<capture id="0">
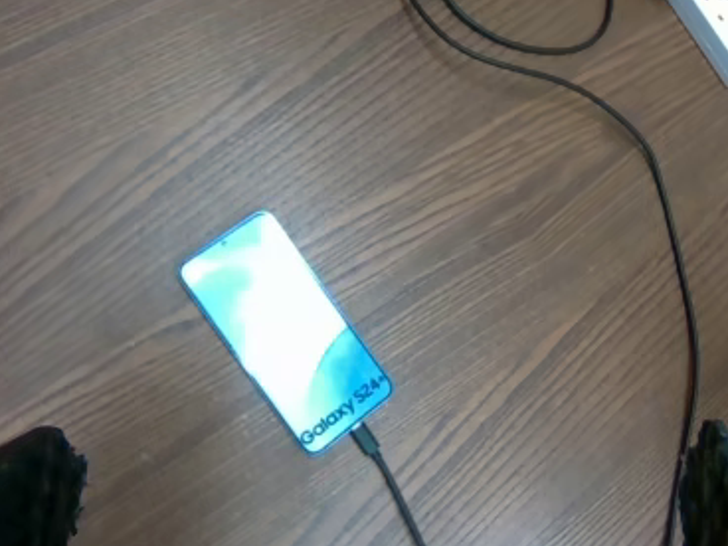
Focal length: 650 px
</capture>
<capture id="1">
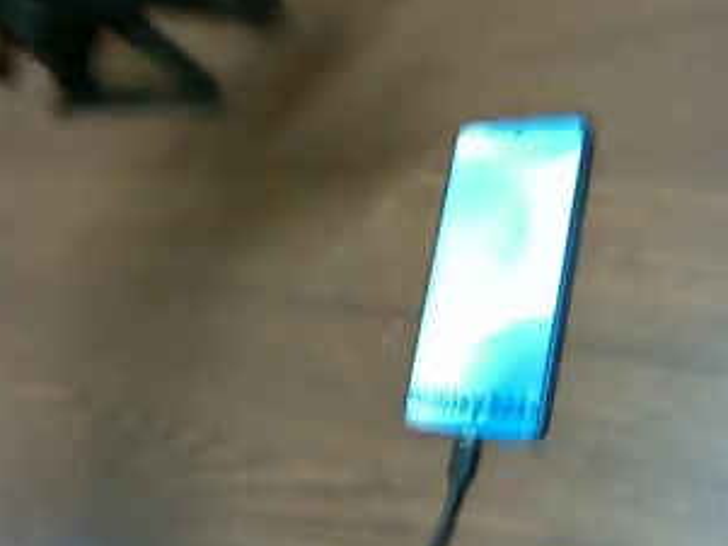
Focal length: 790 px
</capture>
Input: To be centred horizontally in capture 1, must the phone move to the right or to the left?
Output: left
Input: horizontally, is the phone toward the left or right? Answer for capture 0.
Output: left
